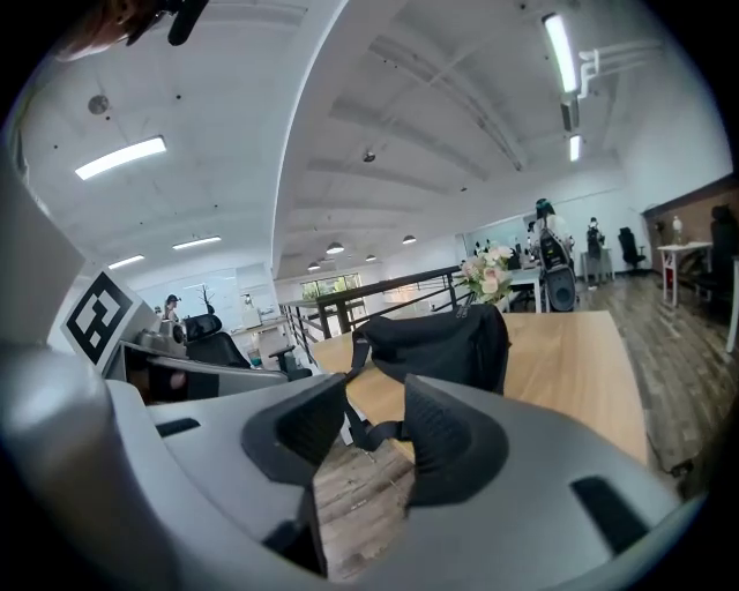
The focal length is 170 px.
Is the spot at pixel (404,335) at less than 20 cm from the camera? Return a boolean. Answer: False
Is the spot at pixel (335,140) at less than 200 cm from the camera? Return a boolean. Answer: False
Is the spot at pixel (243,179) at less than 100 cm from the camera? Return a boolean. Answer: False
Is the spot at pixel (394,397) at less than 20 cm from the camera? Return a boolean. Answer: False
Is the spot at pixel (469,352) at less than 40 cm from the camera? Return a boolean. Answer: True
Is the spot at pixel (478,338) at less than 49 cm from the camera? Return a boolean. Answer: True
